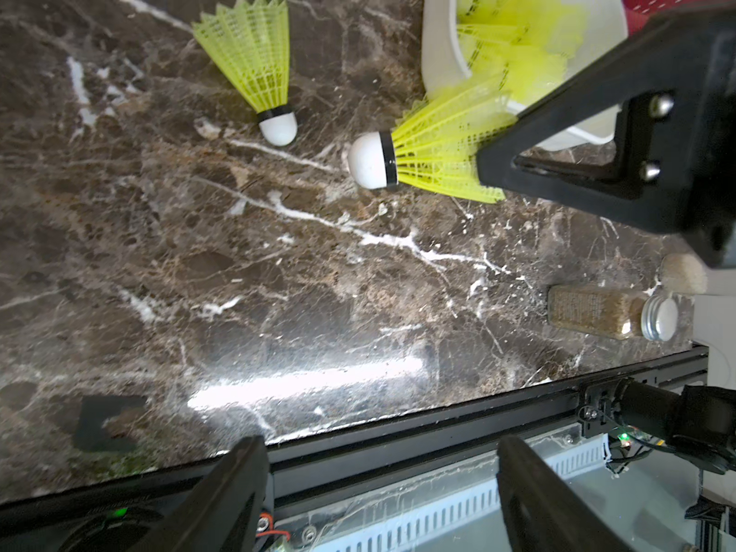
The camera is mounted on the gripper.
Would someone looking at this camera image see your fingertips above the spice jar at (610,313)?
no
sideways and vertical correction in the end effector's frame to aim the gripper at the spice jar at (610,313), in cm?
right by 24.9 cm, then down by 9.7 cm
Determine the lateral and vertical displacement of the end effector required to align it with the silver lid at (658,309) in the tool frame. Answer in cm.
right by 27.4 cm, then down by 7.6 cm
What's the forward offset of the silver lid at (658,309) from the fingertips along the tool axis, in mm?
~193 mm
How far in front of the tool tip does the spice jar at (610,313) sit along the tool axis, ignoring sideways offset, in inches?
~8.6 in
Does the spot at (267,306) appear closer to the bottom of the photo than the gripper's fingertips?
no
